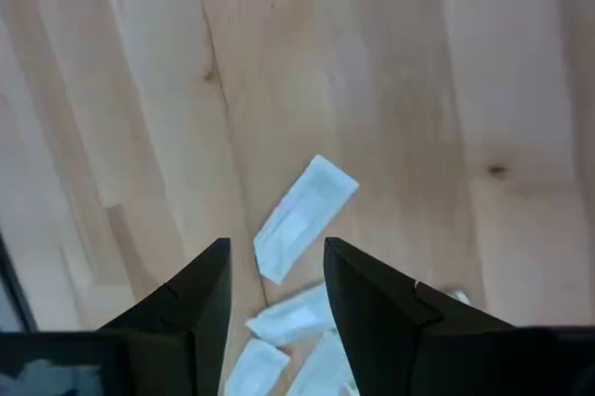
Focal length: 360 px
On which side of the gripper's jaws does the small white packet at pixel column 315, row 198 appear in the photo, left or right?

right

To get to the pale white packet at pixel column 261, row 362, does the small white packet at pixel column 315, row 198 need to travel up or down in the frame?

down

